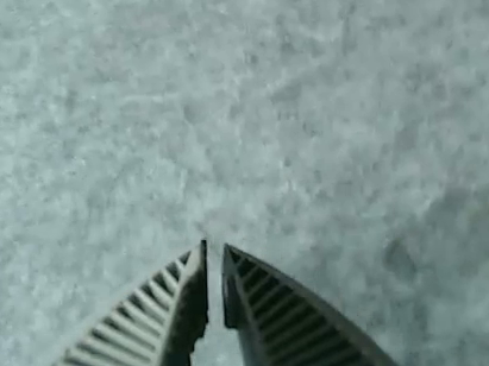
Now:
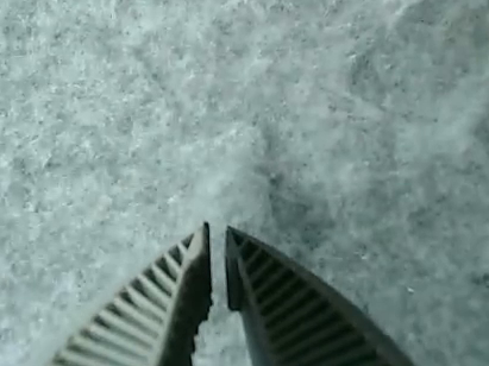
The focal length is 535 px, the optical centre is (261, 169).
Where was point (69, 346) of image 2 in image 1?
on the gripper
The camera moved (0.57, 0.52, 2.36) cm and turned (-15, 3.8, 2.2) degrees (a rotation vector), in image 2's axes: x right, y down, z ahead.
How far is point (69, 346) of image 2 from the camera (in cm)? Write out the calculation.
Match in image 1: it moves with the camera, so can't triangulate
Estimated depth ~ 9.4 cm
